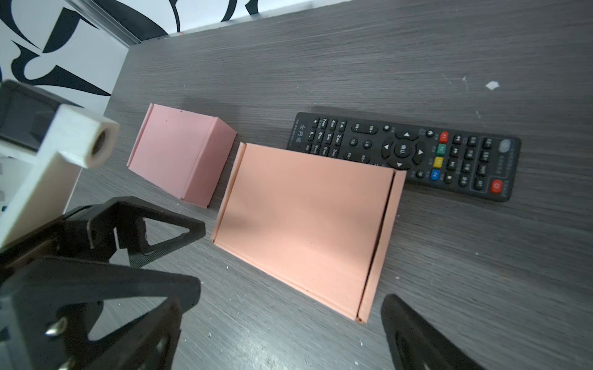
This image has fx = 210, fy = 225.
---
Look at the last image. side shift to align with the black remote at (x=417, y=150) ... 4.3 inches right
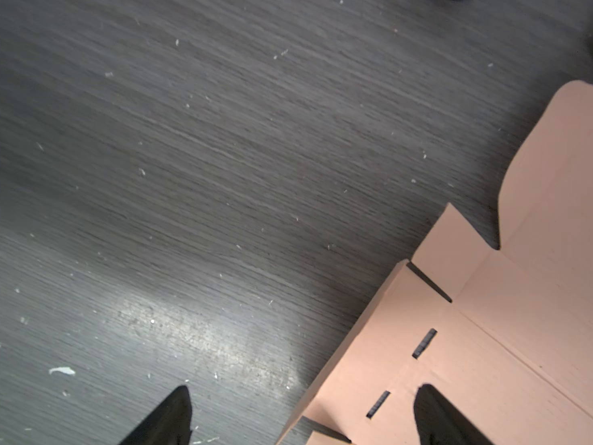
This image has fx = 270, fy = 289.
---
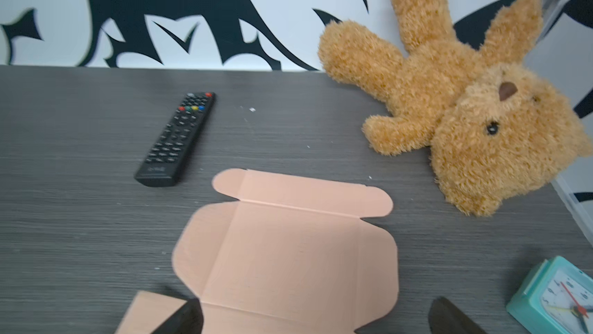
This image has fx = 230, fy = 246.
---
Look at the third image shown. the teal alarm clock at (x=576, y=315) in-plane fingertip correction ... 7.7 inches right, 3.1 inches down
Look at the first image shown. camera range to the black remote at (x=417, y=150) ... 6.6 inches
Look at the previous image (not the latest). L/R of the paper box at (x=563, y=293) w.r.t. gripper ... Right
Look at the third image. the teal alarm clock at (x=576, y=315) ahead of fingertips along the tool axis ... 1.9 inches
